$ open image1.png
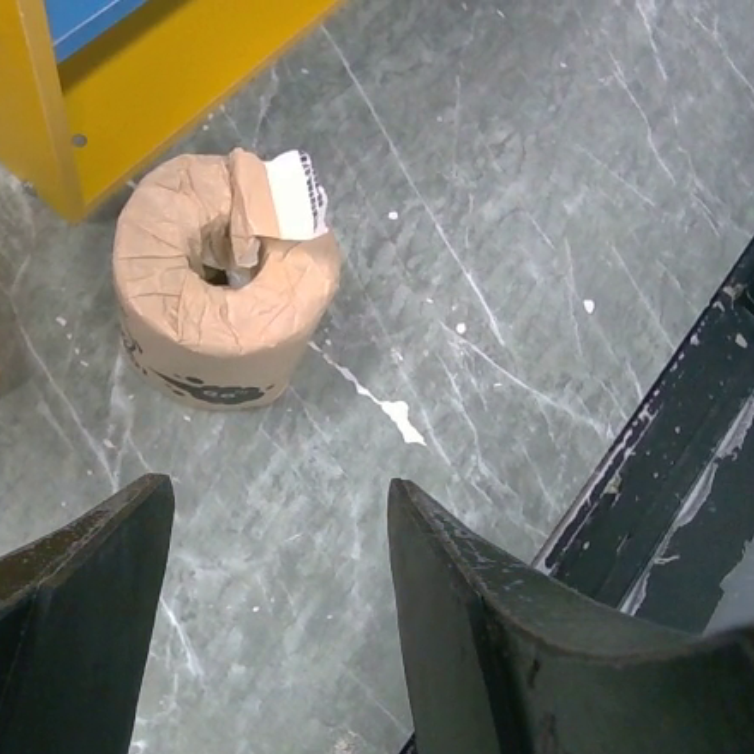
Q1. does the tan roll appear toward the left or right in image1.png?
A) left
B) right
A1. A

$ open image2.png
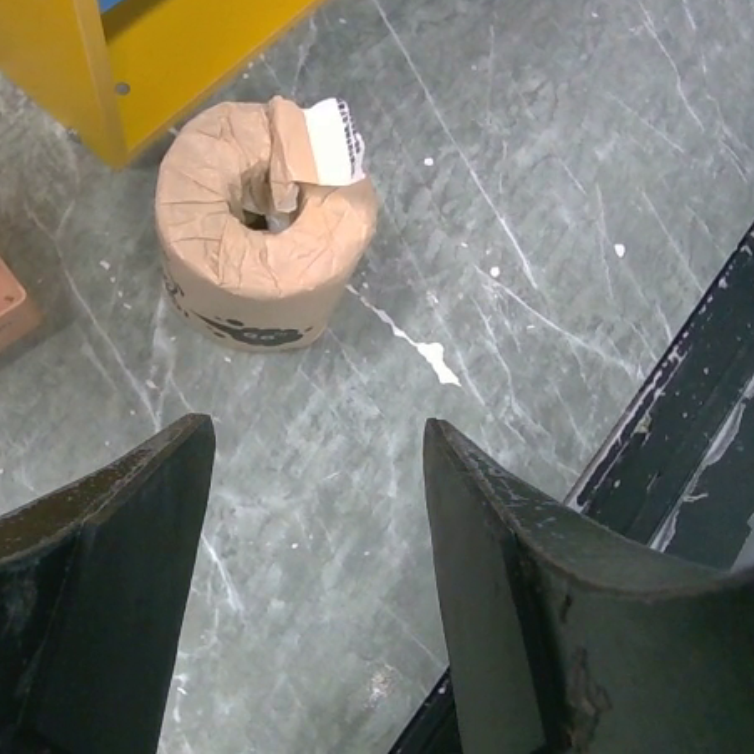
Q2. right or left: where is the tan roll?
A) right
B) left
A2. B

